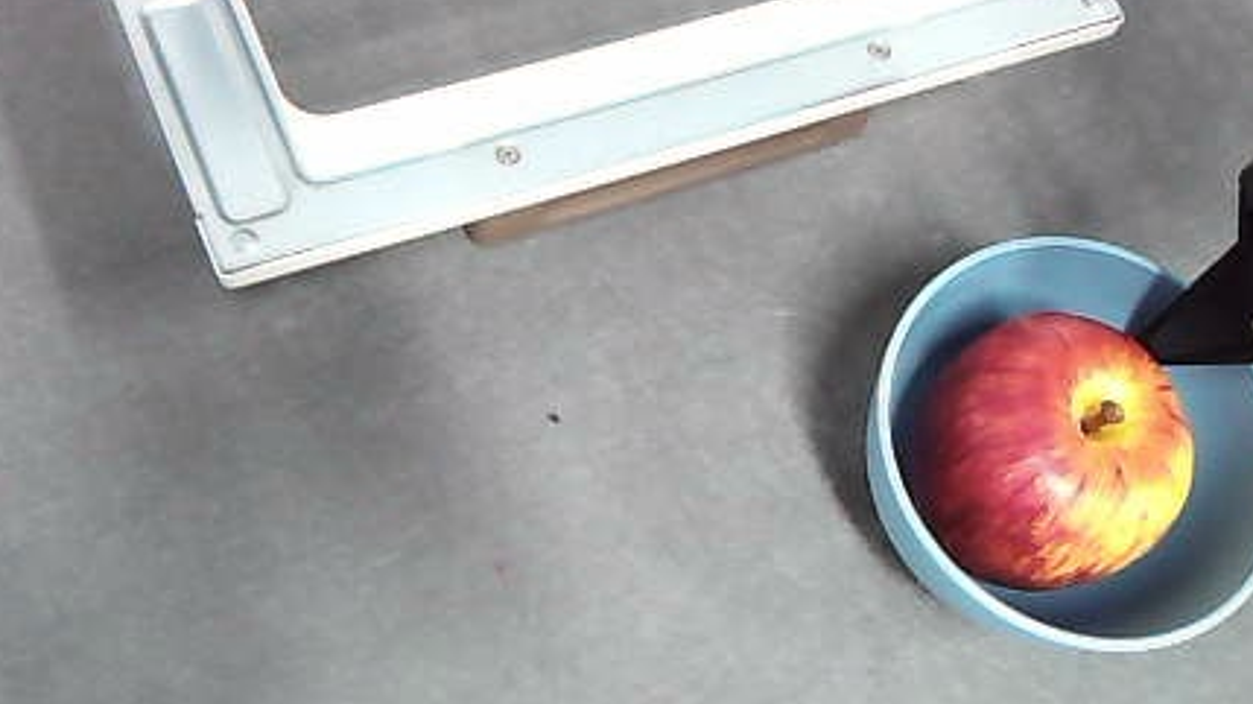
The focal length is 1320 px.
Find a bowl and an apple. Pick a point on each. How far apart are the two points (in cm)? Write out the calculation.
Bowl: at (1213, 556), depth: about 37.2 cm
Apple: at (1052, 463), depth: about 34.7 cm
Offset in the image plane: about 5.8 cm
Depth offset = 37.2 - 34.7 = 2.5 cm
Total distance = sqrt(offset in the image plane^2 + depth offset^2) = sqrt(5.8^2 + 2.5^2) = 6.3 cm
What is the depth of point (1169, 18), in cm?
48.4
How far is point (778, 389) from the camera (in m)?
0.41
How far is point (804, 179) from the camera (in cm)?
43.5
